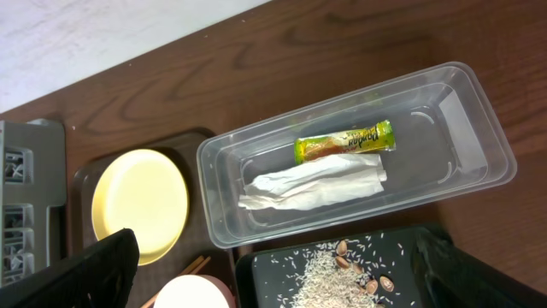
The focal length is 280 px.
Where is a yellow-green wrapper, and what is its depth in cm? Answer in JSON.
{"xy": [373, 138], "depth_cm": 36.4}
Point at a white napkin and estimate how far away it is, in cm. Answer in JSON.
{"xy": [338, 178], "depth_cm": 35.9}
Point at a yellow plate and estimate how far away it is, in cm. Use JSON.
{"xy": [141, 195], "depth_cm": 47.2}
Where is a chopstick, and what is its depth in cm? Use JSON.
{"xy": [200, 262], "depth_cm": 42.2}
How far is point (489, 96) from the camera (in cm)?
35.5
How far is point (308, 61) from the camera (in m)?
0.433
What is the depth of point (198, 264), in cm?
42.1
